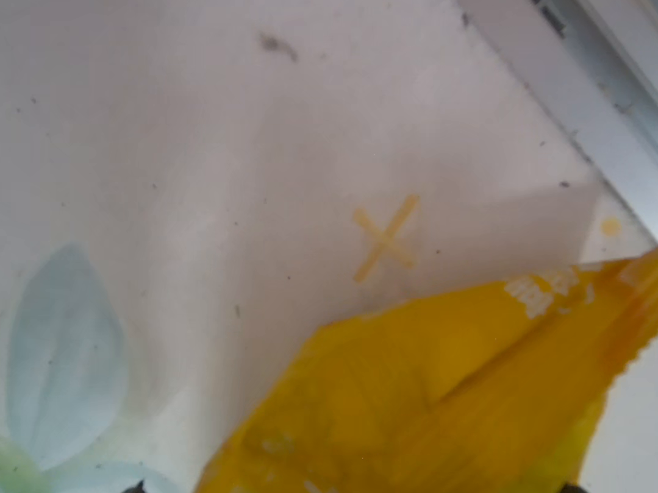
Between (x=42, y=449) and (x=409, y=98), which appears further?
(x=42, y=449)

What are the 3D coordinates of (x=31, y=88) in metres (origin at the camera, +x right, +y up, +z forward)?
(-0.068, 0.034, 0.101)

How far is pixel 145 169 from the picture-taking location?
0.102 metres

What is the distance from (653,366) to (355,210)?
0.086 meters

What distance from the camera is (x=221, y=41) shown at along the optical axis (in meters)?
0.096

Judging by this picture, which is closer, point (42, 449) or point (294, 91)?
point (294, 91)

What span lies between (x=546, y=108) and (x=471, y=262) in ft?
0.120

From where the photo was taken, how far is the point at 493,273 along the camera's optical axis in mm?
98

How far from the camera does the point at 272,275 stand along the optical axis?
0.103 meters

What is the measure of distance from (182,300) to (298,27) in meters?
0.067

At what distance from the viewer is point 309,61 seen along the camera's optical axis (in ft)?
0.311

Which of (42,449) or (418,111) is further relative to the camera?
(42,449)

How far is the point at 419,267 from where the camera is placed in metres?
0.100

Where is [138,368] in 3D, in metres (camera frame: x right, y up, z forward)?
(-0.051, -0.031, 0.110)

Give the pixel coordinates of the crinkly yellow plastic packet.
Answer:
[410,428]

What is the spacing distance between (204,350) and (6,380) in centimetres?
5.6

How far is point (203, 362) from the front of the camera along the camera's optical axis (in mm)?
108

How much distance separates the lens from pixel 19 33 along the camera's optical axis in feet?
0.325
